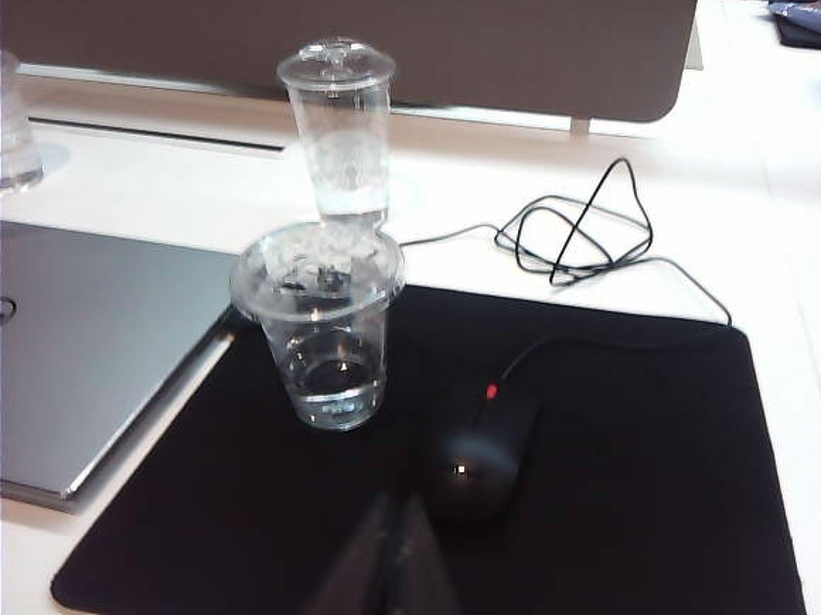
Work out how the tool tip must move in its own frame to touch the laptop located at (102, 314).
left by 25.6 centimetres; down by 18.7 centimetres; forward by 31.4 centimetres
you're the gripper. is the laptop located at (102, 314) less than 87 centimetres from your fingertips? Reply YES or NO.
YES
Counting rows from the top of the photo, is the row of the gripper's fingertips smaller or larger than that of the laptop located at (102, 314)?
larger
